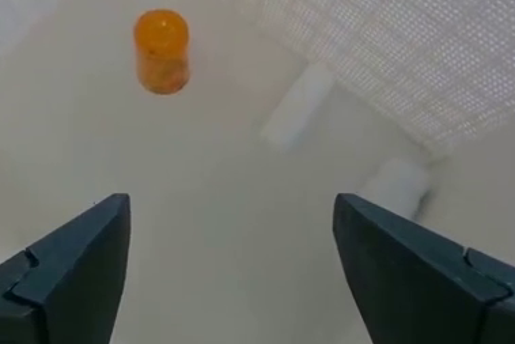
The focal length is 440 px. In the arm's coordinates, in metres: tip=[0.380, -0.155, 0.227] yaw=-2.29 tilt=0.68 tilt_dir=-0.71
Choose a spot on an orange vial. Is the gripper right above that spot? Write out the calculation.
Orange vial: pixel (159, 27)
Spot straight below the gripper: (219, 266)
Error right in the picture ≈ -0.041 m
Error up in the picture ≈ 0.153 m
Picture right, in the arm's axes = (cos(yaw), sin(yaw)) = (cos(-2.29), sin(-2.29)) = (-0.659, -0.752)
Picture up, in the arm's axes = (-sin(yaw), cos(yaw)) = (0.752, -0.659)
Move = error right × picture right + error up × picture up = -0.041 × (-0.659, -0.752) + 0.153 × (0.752, -0.659) = (0.142, -0.070) m
Target = tip + move = (0.380, -0.155) + (0.142, -0.070) = (0.522, -0.225) m
Distance to move = √(0.142² + (-0.070)²) = 0.158 m
Lined up (within 0.02 m)? 0.158 ≥ 0.02, so no
